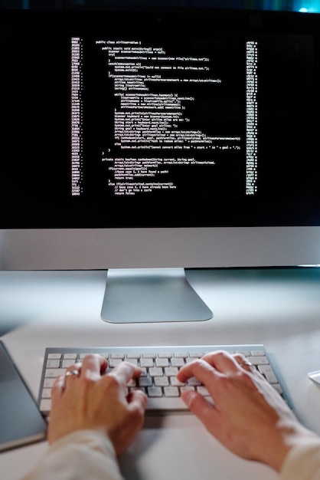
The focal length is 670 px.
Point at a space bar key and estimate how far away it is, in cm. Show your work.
Pixel: (165, 403)
Endpoints: (147, 403), (185, 404)
Size in the image = sqrt((185 - 147)^2 + (404 - 403)^2) = 38 px
Real size ≈ 4.2 cm
Depth = focal length * real size / size in the image = 670 * 4.2 / 38 = 74.1 cm
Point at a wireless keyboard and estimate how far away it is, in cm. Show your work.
Pixel: (153, 369)
Endpoints: (43, 372), (275, 369)
Size in the image = sqrt((275 - 43)^2 + (372 - 369)^2) = 232 px
Real size ≈ 27.4 cm
Depth = focal length * real size / size in the image = 670 * 27.4 / 232 = 79.1 cm
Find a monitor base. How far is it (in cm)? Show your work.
Pixel: (151, 297)
Endpoints: (105, 293), (203, 301)
Size in the image = sqrt((203 - 105)^2 + (301 - 293)^2) = 98 px
Real size ≈ 16.0 cm
Depth = focal length * real size / size in the image = 670 * 16.0 / 98 = 109.4 cm
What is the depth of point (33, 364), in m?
0.841
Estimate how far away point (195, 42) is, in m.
1.011
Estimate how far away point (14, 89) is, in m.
0.986
